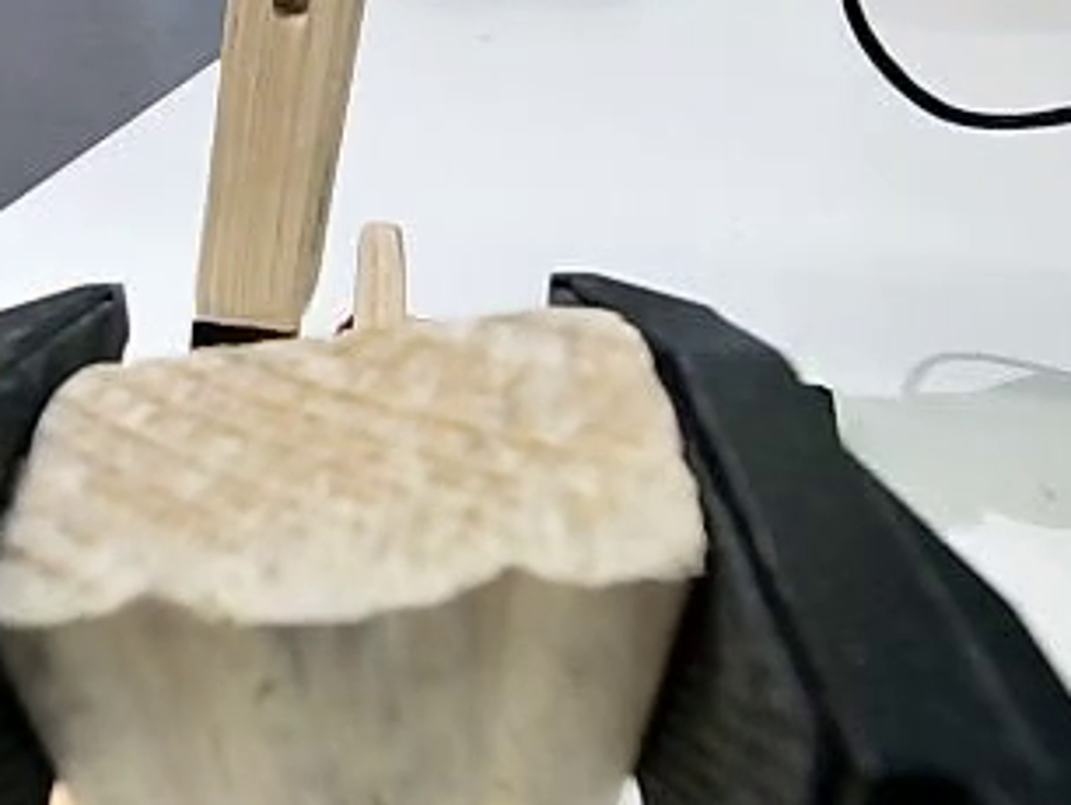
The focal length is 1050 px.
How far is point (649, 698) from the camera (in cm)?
6.8
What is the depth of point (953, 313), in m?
0.394
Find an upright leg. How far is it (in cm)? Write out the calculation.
Location: (348, 558)
Edge pixels: (19, 696), (656, 696)
Span in the image = 656 - 19 = 637 px
True span ~ 4.0 cm
Depth = focal length * true span / span in the image = 1050 * 4.0 / 637 = 6.6 cm
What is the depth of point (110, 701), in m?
0.066
